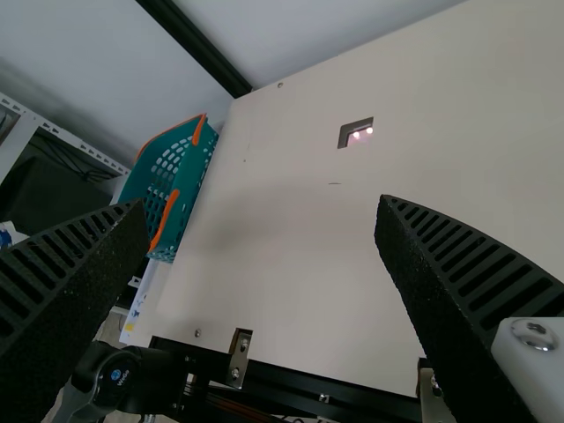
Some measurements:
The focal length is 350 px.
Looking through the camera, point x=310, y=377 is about 0.433 m away.
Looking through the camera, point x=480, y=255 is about 0.080 m away.
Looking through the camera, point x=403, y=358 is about 0.378 m away.
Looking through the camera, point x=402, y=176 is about 0.485 m away.
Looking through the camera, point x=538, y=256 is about 0.345 m away.
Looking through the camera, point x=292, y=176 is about 0.628 m away.
